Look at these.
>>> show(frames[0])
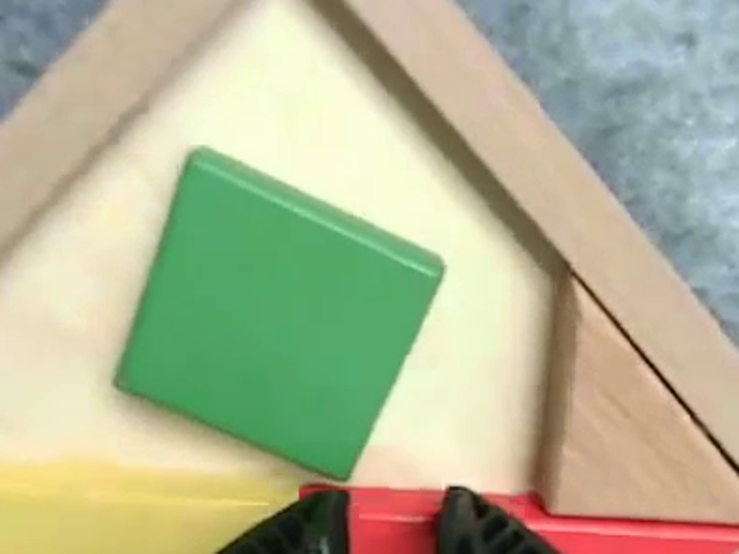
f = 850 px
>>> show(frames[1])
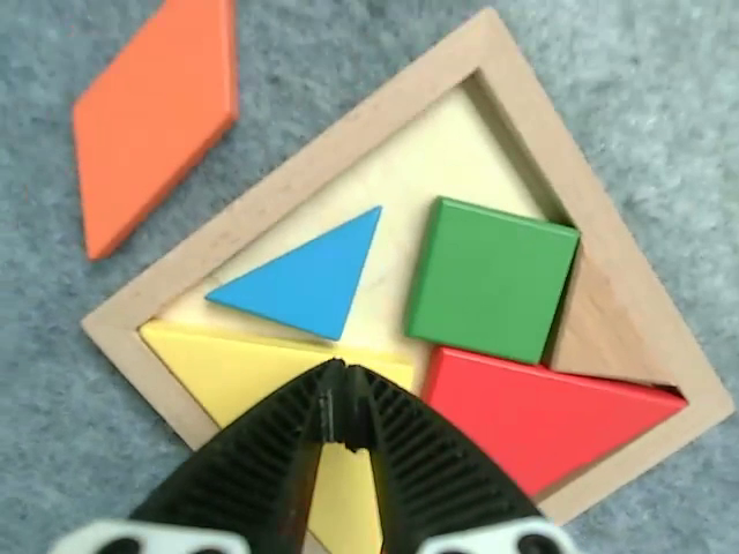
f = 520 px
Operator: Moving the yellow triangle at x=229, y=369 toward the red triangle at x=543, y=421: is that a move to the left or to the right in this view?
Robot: right
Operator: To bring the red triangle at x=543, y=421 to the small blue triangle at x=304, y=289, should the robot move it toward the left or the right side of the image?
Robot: left
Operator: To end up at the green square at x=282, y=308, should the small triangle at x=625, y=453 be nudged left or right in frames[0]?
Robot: left
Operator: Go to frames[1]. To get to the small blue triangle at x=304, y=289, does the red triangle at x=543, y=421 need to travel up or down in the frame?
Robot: up
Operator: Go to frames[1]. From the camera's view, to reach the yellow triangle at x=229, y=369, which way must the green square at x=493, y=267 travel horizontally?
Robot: left
